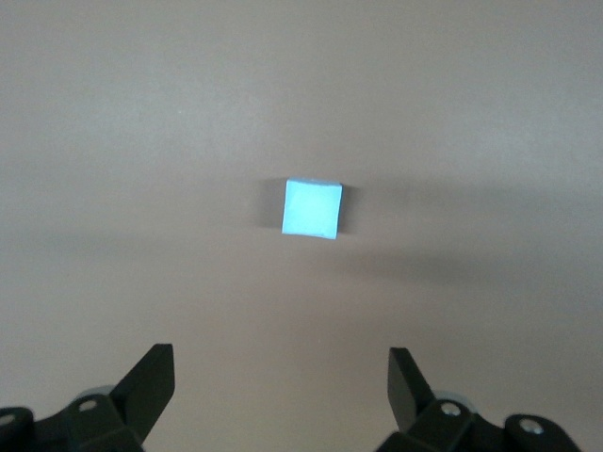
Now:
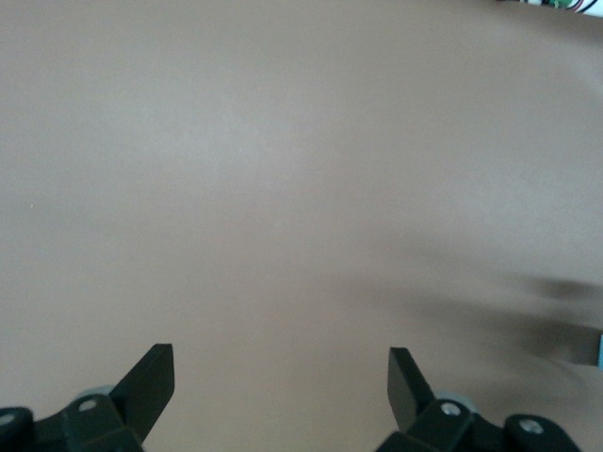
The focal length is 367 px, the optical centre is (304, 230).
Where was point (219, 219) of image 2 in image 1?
[166, 208]
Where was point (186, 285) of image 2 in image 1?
[140, 299]
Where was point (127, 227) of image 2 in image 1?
[50, 235]
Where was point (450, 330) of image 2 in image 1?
[488, 310]
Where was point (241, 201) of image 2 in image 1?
[191, 179]
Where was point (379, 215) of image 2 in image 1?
[377, 172]
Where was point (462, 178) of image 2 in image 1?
[484, 105]
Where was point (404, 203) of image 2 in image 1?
[410, 152]
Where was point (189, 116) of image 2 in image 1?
[100, 72]
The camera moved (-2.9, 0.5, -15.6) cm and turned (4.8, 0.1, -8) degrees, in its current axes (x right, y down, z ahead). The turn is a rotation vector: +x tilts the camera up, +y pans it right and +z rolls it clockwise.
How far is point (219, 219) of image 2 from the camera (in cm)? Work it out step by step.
Match in image 1: (166, 208)
Lens distortion: small
With the camera's turn undone = (166, 208) rotated by (-4.8, -0.1, 8) degrees = (168, 220)
Parallax in x = 168 − 219 = -51 px
Pixels from centre = 168 − 304 = -136 px
Depth = (focal length × move right − pixels from centre × move ahead) ÷ parallax = (367 × (-2.9) − (-136) × (-15.6)) ÷ (-51) = (-1064.3 − 2121.6) ÷ (-51) = -3185.9 ÷ (-51) = 62.5 cm
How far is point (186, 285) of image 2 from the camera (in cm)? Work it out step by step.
Match in image 1: (140, 299)
Lens distortion: small
With the camera's turn undone = (140, 299) rotated by (-4.8, -0.1, 8) degrees = (126, 307)
Parallax in x = 126 − 186 = -60 px
Pixels from centre = 126 − 304 = -178 px
Depth = (focal length × move right − pixels from centre × move ahead) ÷ parallax = (367 × (-2.9) − (-178) × (-15.6)) ÷ (-60) = (-1064.3 − 2776.8) ÷ (-60) = -3841.1 ÷ (-60) = 64.0 cm
